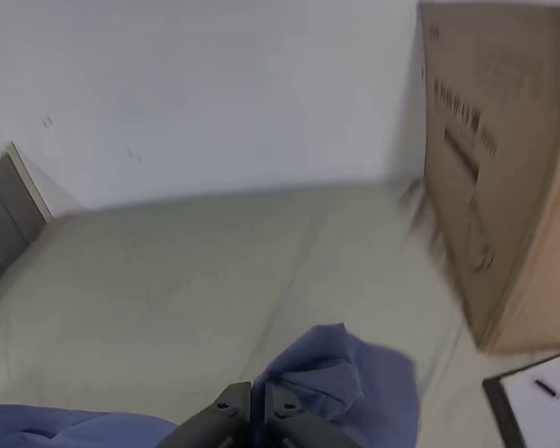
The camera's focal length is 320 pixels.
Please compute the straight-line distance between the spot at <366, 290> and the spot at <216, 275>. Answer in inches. 12.8
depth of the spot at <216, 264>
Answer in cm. 73.1
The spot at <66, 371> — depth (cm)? 52.0
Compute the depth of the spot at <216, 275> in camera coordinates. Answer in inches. 27.6
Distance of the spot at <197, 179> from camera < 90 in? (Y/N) Y
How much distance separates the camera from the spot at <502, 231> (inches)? 15.8
